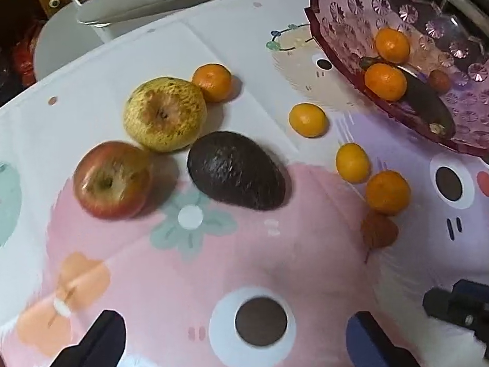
At its longest, the avocado located at (229, 166) measures roughly 77 millimeters.
To fit around the avocado located at (229, 166), the fingers should spread 52 millimeters.
From the viewpoint of this photo, the speckled yellow pear is 241 millimeters away.
